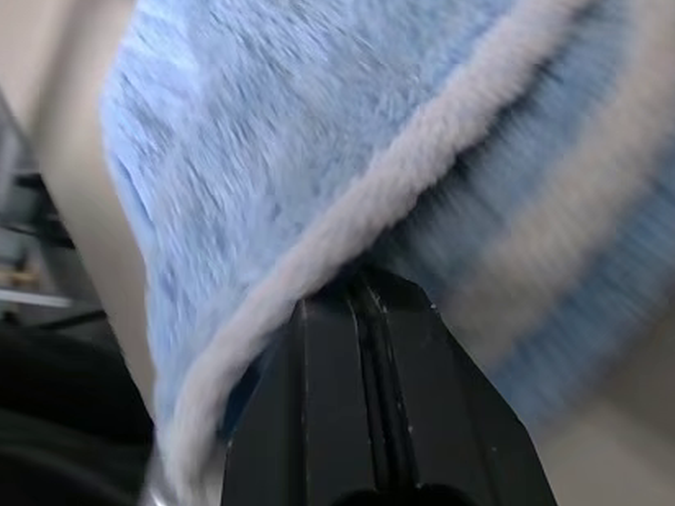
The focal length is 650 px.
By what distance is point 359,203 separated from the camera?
0.277ft

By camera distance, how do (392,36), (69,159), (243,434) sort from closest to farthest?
(243,434), (392,36), (69,159)

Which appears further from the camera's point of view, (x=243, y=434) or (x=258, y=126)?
(x=258, y=126)

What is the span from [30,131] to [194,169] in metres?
0.299

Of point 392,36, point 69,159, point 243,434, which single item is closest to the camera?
point 243,434

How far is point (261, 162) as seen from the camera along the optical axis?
0.108m

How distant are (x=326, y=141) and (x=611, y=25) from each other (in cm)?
4.0

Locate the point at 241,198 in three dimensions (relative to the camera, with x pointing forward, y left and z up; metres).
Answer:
(0.110, 0.017, 0.009)

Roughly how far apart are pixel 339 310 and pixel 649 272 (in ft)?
0.125

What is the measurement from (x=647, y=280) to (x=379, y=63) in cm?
4.5

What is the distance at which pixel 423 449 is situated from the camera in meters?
0.061

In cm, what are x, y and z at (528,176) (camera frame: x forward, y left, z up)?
(8.0, -2.3, 0.9)

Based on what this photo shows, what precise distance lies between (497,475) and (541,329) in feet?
0.097

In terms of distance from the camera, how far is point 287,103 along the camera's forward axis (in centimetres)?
10.6

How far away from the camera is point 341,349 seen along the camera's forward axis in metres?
0.070

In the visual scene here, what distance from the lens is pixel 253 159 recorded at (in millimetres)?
110

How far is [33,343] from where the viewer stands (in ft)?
2.790

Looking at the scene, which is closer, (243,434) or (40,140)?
(243,434)

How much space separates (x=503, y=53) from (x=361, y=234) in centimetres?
2.8

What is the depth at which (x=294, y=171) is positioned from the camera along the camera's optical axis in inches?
3.99

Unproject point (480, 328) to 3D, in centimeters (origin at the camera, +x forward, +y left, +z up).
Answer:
(8.7, -1.9, -1.0)

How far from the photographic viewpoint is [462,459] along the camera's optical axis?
61 millimetres
